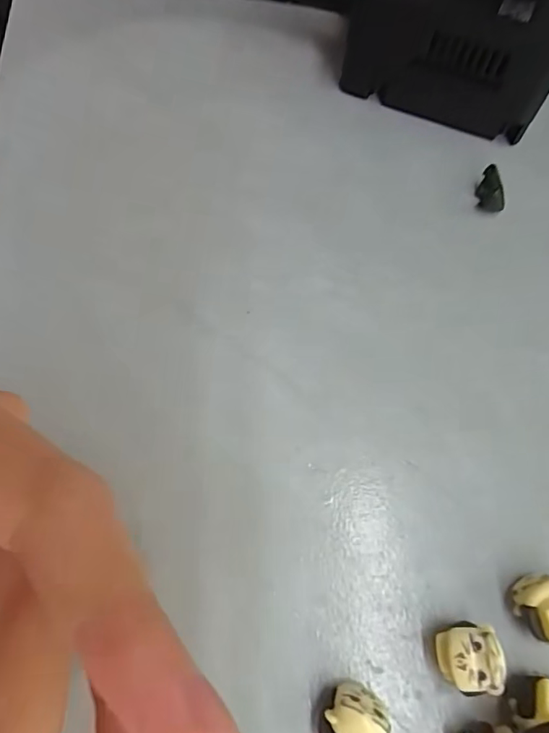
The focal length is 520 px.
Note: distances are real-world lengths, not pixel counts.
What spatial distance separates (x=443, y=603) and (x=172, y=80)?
21.8cm

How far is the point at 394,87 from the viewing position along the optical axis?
0.20m

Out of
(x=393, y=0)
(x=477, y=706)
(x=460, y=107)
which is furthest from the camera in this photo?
(x=460, y=107)

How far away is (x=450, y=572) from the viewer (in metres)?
0.15

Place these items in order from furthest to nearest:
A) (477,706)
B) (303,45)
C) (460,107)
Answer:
(303,45), (460,107), (477,706)

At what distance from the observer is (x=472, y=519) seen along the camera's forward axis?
0.15m

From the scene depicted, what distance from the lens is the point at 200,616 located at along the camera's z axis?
0.14 metres

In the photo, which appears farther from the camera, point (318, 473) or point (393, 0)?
point (393, 0)

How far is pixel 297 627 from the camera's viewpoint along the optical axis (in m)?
0.14

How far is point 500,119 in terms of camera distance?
0.20 metres

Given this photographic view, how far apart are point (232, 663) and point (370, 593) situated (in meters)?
0.04

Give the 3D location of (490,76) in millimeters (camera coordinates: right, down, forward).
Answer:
(78, -105, 187)

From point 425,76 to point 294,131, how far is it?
0.176 feet

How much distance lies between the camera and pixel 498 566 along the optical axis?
147mm

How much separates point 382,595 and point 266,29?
9.32 inches

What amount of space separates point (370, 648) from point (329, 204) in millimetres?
148

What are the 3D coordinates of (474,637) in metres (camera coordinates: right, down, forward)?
(0.050, 0.067, 0.127)

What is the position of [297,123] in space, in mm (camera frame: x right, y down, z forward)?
(10, -100, 213)

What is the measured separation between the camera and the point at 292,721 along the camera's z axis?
131 mm

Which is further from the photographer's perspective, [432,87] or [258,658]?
[432,87]

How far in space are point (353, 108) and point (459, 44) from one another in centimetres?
4.7

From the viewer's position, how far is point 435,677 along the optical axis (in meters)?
0.14

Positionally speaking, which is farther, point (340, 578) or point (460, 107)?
point (460, 107)
